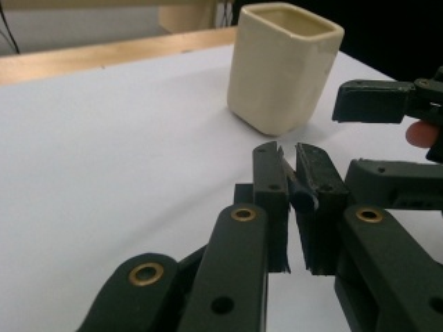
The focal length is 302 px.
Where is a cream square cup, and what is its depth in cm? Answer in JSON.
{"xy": [283, 65], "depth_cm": 26.1}
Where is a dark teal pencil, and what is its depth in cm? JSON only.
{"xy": [301, 195], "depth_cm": 8.5}
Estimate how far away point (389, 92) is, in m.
0.155
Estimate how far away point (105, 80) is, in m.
0.335
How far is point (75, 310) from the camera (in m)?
0.166
